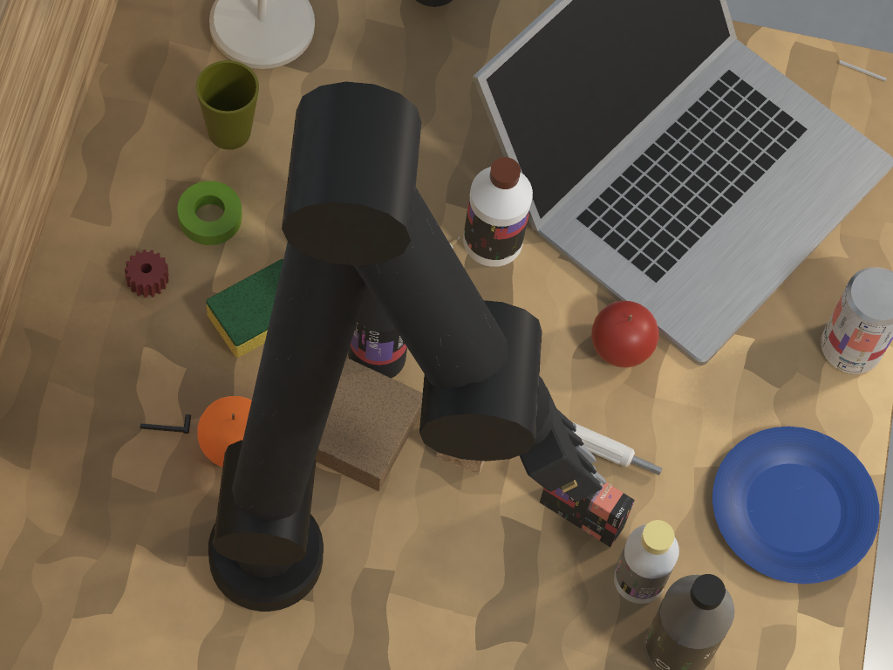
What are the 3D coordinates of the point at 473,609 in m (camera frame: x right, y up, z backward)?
(0.027, -0.268, -2.098)

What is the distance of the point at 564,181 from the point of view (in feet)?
7.479

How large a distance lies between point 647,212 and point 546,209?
0.364 feet

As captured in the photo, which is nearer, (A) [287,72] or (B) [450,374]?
(B) [450,374]

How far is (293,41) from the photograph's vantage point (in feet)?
7.721

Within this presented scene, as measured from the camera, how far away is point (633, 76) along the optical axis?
90.62 inches

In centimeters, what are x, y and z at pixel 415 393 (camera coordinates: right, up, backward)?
(-3.1, -5.8, -215.9)

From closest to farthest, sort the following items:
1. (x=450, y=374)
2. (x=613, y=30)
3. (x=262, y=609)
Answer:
1. (x=450, y=374)
2. (x=262, y=609)
3. (x=613, y=30)

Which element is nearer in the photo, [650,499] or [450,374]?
[450,374]

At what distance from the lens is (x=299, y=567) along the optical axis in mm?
2068

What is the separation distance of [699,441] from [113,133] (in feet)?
2.319

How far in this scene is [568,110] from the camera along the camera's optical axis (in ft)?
7.372

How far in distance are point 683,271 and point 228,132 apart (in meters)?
0.503

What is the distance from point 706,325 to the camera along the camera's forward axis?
88.18 inches

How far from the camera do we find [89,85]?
7.637 feet

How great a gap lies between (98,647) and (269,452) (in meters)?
0.382

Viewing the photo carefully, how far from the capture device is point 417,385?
220.0 centimetres

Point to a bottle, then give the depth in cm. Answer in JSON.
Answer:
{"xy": [497, 214], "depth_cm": 217.3}
